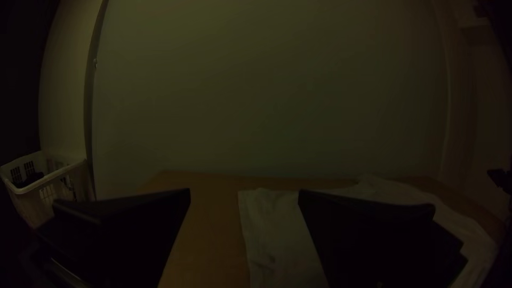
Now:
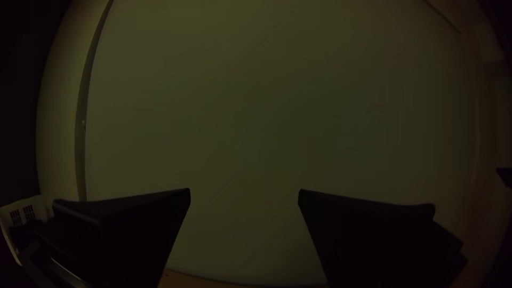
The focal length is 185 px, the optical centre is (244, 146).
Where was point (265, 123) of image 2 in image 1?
[247, 28]
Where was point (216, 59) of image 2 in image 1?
out of view
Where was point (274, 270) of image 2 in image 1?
[264, 154]
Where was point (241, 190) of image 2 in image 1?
[231, 75]
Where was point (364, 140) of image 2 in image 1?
[325, 44]
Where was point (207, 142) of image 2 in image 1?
[204, 43]
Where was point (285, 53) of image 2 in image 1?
out of view
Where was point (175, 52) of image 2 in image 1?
out of view
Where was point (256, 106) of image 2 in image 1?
[241, 18]
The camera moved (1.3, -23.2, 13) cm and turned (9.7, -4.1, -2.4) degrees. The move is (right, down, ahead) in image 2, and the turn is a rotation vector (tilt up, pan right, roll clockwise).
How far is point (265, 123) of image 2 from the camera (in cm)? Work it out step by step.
Match in image 1: (247, 28)
Lens distortion: too large to triangulate
Estimated depth ≈ 42.7 cm
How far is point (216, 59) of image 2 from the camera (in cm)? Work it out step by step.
Match in image 1: out of view, so can't triangulate
Estimated depth ≈ 42.5 cm
